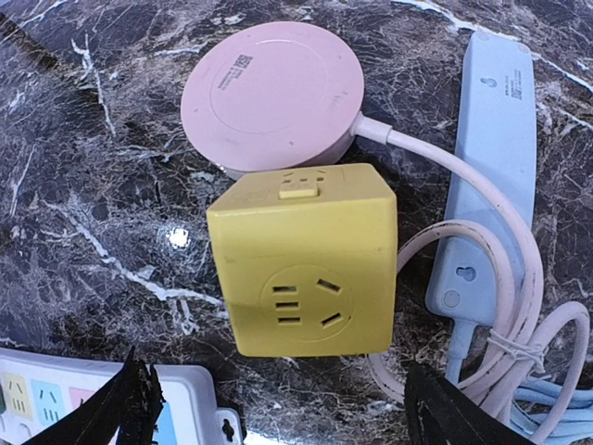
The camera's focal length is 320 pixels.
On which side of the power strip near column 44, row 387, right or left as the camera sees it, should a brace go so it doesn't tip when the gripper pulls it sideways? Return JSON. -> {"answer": "right"}
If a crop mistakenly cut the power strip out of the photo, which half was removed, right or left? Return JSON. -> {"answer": "left"}
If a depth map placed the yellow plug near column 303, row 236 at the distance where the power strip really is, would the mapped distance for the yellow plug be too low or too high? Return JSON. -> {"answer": "too high"}
